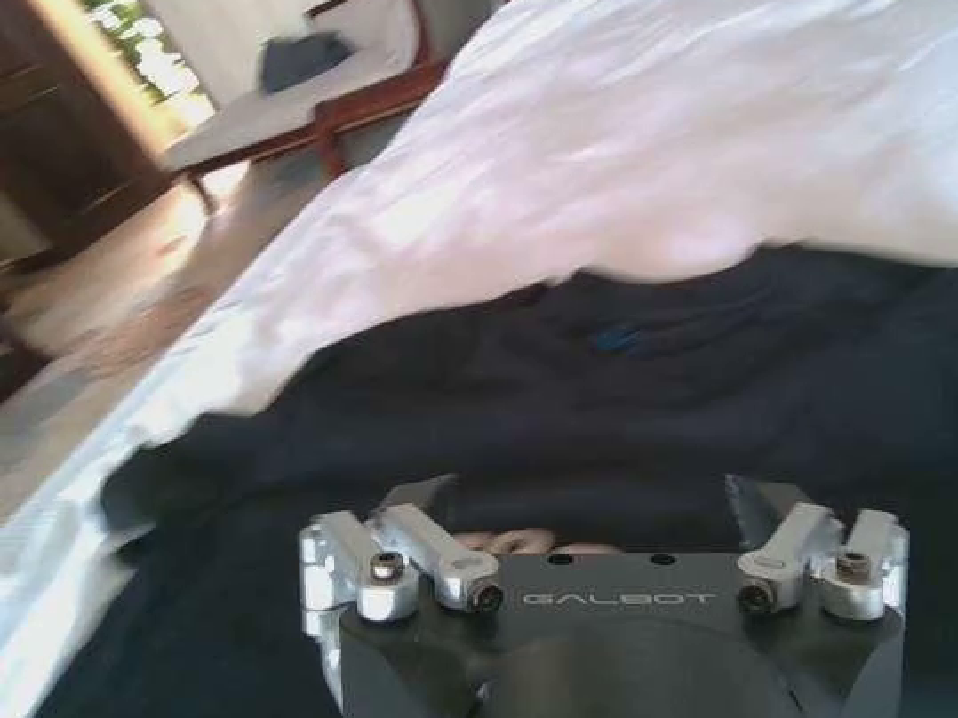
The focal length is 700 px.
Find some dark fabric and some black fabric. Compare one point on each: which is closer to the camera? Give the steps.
Dark fabric: at (290, 61), depth ≈ 338.2 cm
Black fabric: at (839, 374), depth ≈ 33.3 cm
Depths: 33.3 < 338.2
Answer: black fabric
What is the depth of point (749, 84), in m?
0.646
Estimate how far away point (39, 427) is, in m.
2.356
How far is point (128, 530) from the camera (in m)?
0.437
